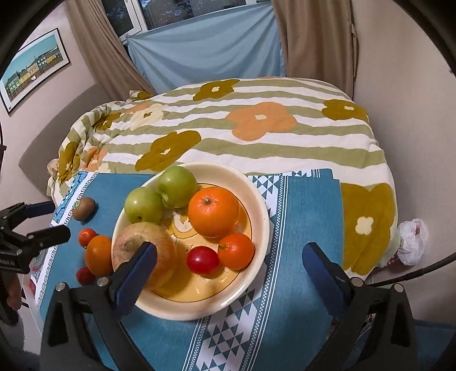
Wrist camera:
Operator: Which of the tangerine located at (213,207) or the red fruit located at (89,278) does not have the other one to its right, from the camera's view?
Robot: The tangerine.
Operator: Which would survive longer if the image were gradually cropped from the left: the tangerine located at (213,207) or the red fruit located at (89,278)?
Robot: The tangerine.
